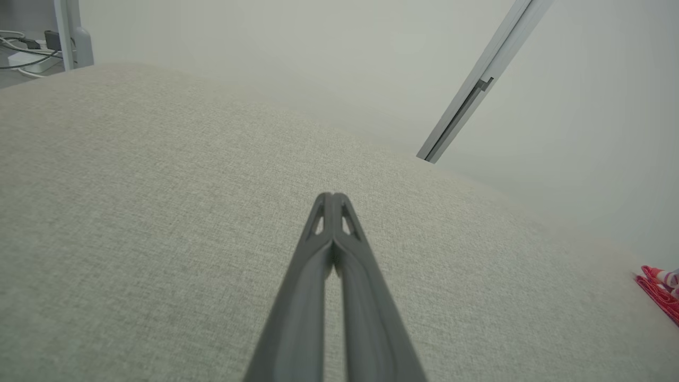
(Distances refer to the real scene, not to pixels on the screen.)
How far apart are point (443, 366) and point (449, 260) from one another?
0.098m

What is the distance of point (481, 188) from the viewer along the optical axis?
433 millimetres

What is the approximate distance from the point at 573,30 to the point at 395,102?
0.413 meters

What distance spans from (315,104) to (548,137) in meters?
0.636

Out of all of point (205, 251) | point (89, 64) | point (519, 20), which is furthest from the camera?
point (89, 64)

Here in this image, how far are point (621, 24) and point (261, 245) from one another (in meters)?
0.851

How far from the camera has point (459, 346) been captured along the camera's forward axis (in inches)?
7.37

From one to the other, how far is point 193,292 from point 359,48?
62.3 centimetres

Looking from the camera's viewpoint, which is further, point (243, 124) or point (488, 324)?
point (243, 124)

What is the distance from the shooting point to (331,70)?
655 millimetres

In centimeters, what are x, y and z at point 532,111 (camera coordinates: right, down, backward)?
(49.5, -18.2, -65.5)

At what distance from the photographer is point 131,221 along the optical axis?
172 millimetres

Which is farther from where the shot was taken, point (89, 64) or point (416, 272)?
point (89, 64)

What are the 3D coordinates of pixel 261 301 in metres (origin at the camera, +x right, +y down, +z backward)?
(-0.049, 0.076, -0.163)

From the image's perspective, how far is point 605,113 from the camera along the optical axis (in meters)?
0.632

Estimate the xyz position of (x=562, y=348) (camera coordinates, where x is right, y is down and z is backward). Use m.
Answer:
(0.194, 0.146, -0.216)

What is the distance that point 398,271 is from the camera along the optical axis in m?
0.218

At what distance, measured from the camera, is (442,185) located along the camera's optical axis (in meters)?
0.380

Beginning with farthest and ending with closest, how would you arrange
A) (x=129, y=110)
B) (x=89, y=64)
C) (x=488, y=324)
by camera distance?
(x=89, y=64) > (x=129, y=110) > (x=488, y=324)

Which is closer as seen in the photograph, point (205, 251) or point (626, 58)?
point (205, 251)

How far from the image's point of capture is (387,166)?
1.204 feet

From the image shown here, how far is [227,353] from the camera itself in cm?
13.8

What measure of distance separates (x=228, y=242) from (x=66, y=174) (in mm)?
130
